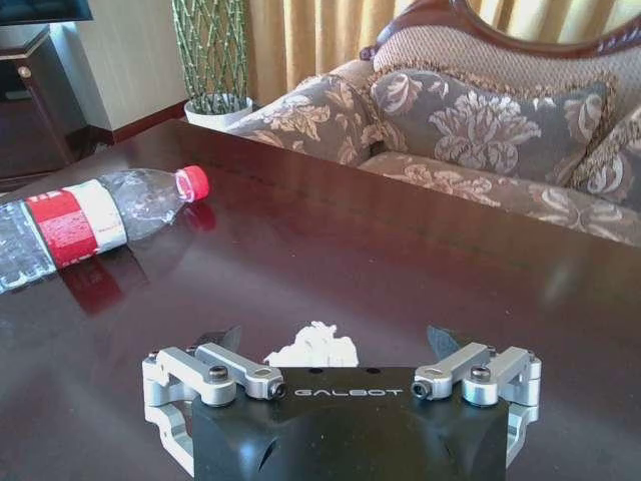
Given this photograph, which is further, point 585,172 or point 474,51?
point 474,51

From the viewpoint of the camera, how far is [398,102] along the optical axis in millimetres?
1245

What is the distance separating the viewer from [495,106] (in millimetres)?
1160

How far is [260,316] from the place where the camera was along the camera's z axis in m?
0.289

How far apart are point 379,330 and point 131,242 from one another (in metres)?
0.236

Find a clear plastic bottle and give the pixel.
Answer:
(91, 214)

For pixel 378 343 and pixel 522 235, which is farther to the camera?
pixel 522 235

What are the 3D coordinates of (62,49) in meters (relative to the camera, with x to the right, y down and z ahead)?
(-1.357, -1.040, 2.080)

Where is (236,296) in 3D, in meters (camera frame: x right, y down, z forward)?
(-0.061, 0.041, 0.305)

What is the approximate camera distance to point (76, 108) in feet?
7.221

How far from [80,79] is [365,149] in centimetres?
179.6

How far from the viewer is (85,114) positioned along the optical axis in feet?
7.566

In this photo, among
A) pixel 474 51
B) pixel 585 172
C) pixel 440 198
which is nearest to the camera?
pixel 440 198

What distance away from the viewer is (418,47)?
1333 millimetres

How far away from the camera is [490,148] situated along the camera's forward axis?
1.180 meters

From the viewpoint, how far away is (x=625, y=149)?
101.6 cm

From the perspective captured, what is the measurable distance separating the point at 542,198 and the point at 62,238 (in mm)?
1129

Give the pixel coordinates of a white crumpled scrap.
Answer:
[312, 347]

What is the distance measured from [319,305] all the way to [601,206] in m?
1.069
